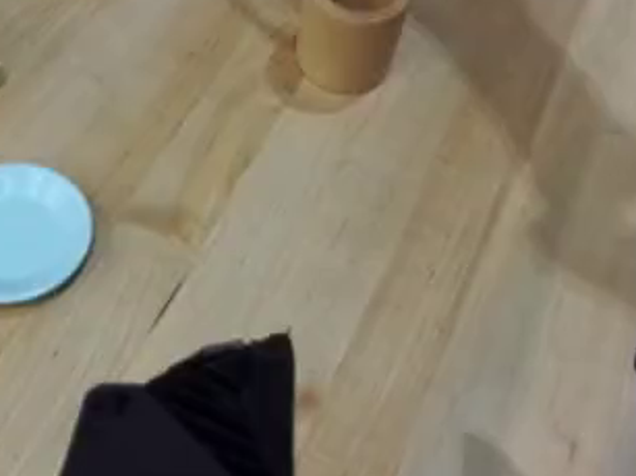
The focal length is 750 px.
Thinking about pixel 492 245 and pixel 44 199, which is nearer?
pixel 44 199

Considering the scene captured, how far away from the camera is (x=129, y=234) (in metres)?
0.386

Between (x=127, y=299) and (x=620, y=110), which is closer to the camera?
(x=127, y=299)

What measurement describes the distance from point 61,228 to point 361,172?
16.3cm

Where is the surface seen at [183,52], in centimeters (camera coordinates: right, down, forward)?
(-7.9, -10.8, 45.0)

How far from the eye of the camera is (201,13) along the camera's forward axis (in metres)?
0.466

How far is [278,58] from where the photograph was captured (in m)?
0.456

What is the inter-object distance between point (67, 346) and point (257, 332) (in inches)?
3.58

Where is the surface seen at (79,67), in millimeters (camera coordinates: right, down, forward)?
(-136, -97, 435)

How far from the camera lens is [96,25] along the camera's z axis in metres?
0.451

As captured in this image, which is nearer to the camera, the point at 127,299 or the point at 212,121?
the point at 127,299

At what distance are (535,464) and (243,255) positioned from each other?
0.176 meters

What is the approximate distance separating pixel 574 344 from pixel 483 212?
0.284ft

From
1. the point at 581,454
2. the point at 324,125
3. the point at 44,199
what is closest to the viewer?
the point at 581,454

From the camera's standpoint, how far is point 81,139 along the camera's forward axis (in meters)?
0.410

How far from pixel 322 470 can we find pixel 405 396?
0.055 m

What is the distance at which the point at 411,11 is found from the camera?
1.608 ft

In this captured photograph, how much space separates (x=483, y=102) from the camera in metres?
0.460

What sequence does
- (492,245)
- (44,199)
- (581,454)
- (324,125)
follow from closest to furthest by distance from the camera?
(581,454) → (44,199) → (492,245) → (324,125)

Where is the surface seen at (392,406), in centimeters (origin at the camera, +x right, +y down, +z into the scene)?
(3.6, 8.1, 35.7)

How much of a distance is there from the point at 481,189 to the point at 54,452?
0.861ft

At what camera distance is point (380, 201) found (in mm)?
415

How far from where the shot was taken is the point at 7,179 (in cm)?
38.1
